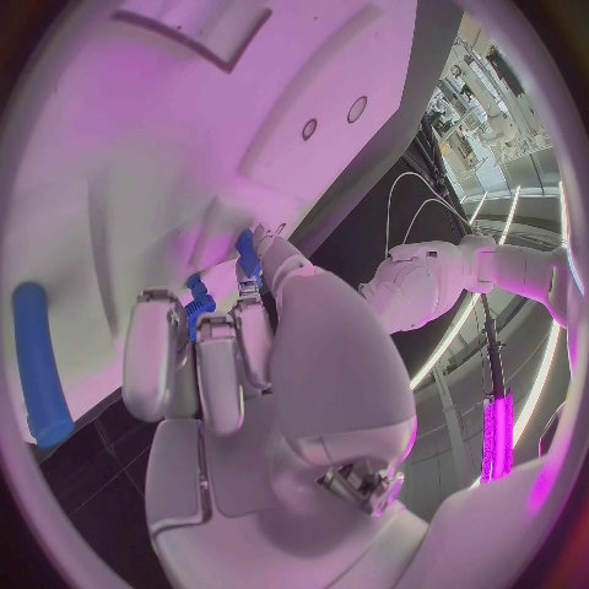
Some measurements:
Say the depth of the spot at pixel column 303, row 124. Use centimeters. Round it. Maybe 8 centimeters.
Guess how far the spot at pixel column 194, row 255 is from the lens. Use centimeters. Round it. The camera is 11 centimeters from the spot at pixel column 194, row 255.
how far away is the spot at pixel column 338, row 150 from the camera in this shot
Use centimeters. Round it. I'd say 13 centimeters.
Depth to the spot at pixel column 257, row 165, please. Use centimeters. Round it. About 8 centimeters.
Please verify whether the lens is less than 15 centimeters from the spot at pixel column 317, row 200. no
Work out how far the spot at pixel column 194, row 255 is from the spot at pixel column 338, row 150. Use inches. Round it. Estimated: 6 inches.
